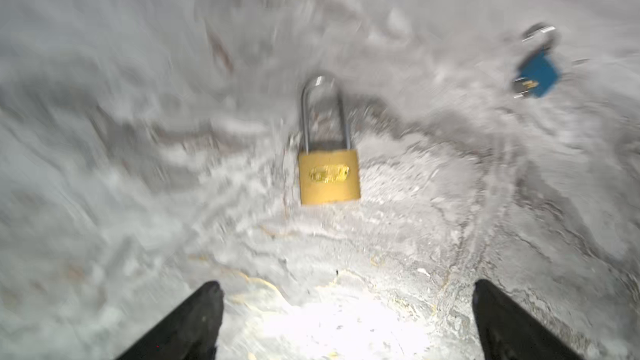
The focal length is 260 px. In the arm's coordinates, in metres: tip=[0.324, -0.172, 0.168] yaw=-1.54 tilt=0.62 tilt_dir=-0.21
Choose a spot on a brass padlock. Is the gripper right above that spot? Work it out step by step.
Brass padlock: pixel (329, 169)
Going straight down, the gripper lands at: (319, 229)
Offset right in the image ≈ 0.007 m
Offset up in the image ≈ 0.052 m
Image right, in the arm's axes = (cos(yaw), sin(yaw)) = (cos(-1.54), sin(-1.54)) = (0.031, -1.000)
Image up, in the arm's axes = (-sin(yaw), cos(yaw)) = (1.000, 0.031)
Move = offset right · image right + offset up · image up = 0.007 · (0.031, -1.000) + 0.052 · (1.000, 0.031) = (0.052, -0.005) m
New position = tip + move = (0.324, -0.172) + (0.052, -0.005) = (0.376, -0.177) m
Distance to move = √(0.052² + (-0.005)²) = 0.052 m
Lined up (within 0.02 m)? 0.052 ≥ 0.02, so no
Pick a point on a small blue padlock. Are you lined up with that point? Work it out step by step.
Small blue padlock: pixel (536, 78)
Going straight down, the gripper lands at: (319, 229)
Offset right in the image ≈ 0.243 m
Offset up in the image ≈ 0.150 m
Image right, in the arm's axes = (cos(yaw), sin(yaw)) = (cos(-1.54), sin(-1.54)) = (0.031, -1.000)
Image up, in the arm's axes = (-sin(yaw), cos(yaw)) = (1.000, 0.031)
Move = offset right · image right + offset up · image up = 0.243 · (0.031, -1.000) + 0.150 · (1.000, 0.031) = (0.158, -0.238) m
New position = tip + move = (0.324, -0.172) + (0.158, -0.238) = (0.482, -0.410) m
Distance to move = √(0.158² + (-0.238)²) = 0.286 m
Lined up (within 0.02 m)? 0.286 ≥ 0.02, so no
